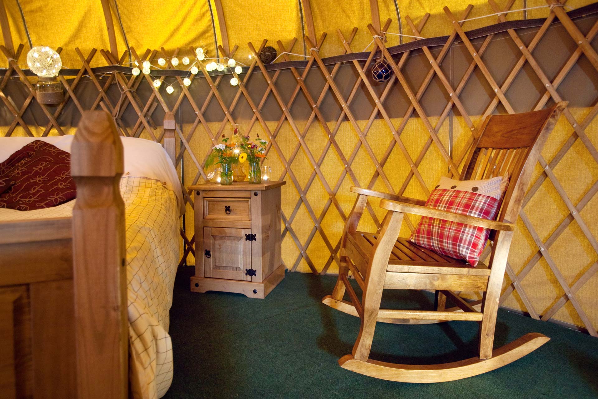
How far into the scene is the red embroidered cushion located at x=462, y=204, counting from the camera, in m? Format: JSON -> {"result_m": 1.59}
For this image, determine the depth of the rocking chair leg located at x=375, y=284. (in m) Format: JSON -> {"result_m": 1.43}
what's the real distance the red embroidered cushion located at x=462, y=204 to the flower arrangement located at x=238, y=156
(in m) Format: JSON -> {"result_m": 1.19}
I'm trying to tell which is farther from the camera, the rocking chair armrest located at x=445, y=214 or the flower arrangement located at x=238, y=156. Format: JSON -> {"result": "flower arrangement"}
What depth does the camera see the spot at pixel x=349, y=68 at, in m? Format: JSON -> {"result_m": 2.43}
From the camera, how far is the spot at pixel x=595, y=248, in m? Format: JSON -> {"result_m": 1.79}
